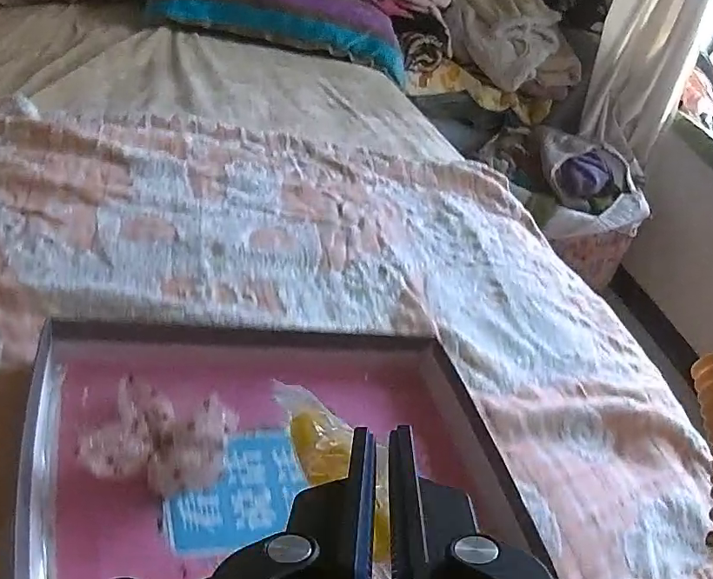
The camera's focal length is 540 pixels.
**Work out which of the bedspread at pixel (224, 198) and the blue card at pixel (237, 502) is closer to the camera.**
Going with the blue card.

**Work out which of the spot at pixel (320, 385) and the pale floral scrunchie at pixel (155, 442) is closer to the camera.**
Going with the pale floral scrunchie at pixel (155, 442).

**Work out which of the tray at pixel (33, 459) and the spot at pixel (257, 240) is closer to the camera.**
Going with the tray at pixel (33, 459).

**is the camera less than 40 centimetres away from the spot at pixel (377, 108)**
no

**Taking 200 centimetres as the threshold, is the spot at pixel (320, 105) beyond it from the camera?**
no

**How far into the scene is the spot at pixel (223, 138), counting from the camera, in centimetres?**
Somewhere near 65.6 centimetres.

